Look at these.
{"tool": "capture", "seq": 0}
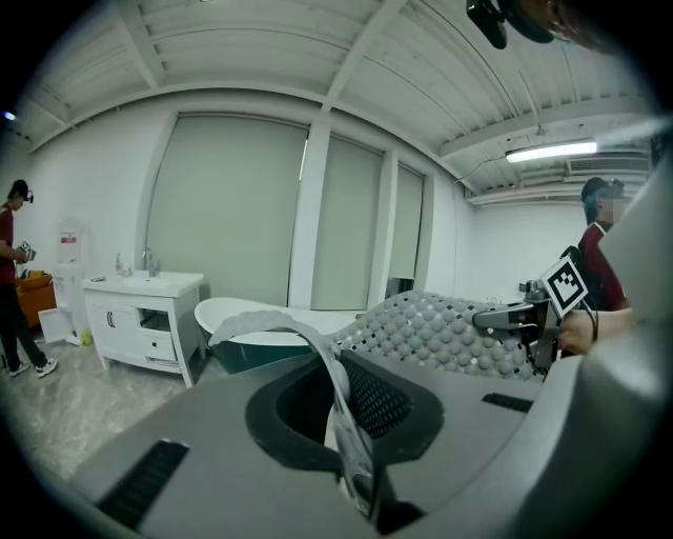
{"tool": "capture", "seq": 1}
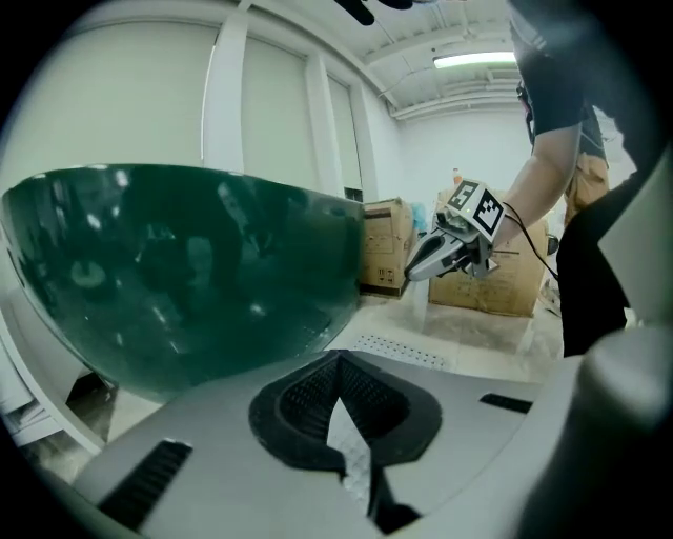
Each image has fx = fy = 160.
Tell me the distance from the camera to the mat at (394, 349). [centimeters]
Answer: 53 centimetres
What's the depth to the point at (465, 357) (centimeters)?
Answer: 42 centimetres
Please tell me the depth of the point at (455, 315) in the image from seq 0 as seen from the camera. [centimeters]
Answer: 26 centimetres
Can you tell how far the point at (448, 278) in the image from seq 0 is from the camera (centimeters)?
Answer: 239 centimetres
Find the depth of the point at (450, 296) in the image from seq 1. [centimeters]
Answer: 71 centimetres
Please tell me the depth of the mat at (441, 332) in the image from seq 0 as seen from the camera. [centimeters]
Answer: 26 centimetres
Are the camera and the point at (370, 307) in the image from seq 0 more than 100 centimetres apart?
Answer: Yes
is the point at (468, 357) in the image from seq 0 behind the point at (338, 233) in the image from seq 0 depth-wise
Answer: No
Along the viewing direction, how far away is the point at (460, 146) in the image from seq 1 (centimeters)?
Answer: 208 centimetres
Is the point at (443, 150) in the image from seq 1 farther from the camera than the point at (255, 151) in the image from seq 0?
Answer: Yes
